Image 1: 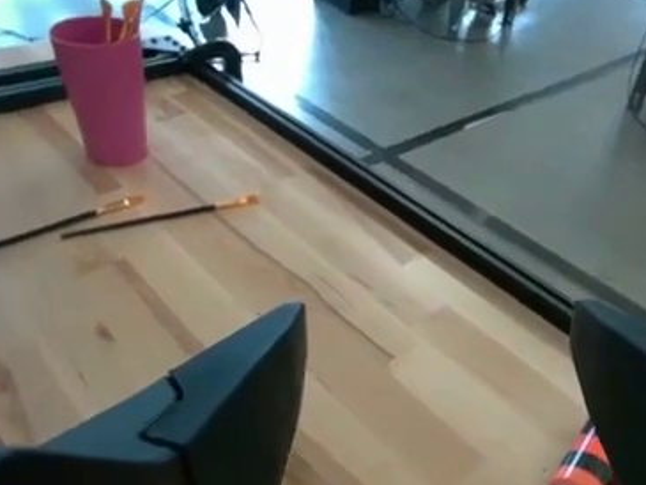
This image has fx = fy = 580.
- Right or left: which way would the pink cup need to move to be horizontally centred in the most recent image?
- Right.
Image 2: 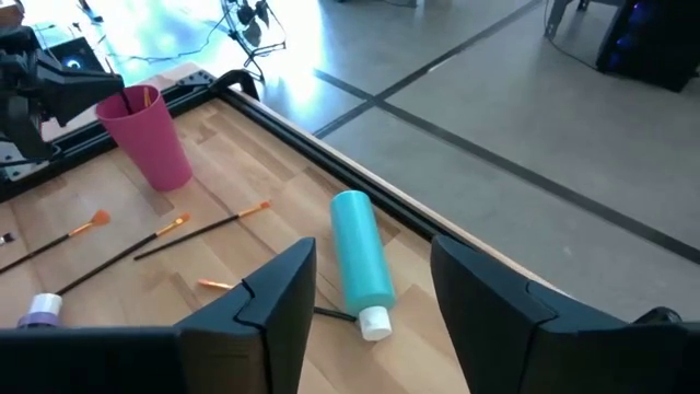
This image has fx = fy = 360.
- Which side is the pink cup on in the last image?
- Left.
